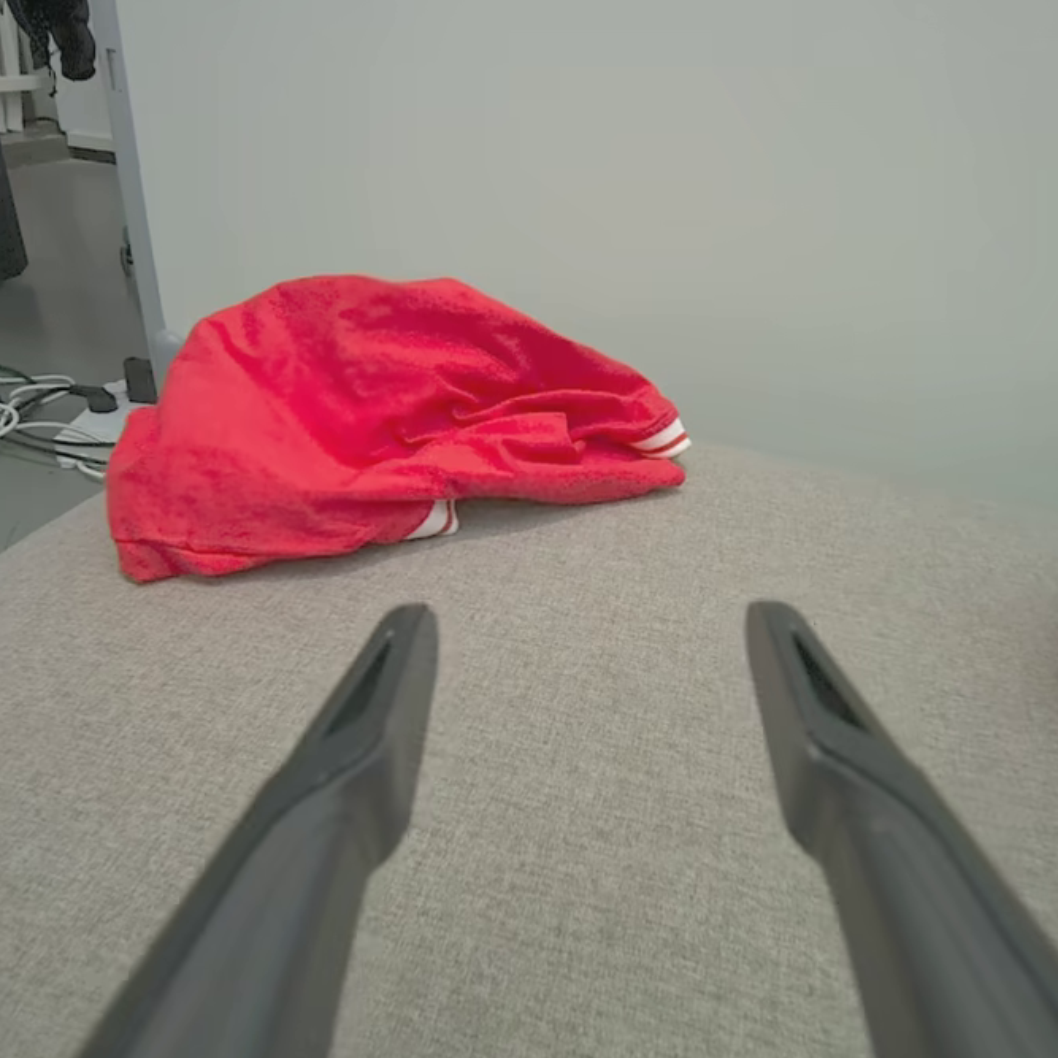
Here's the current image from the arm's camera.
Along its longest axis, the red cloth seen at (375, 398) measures 22.5 cm.
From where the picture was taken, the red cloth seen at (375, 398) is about 35.8 cm away.
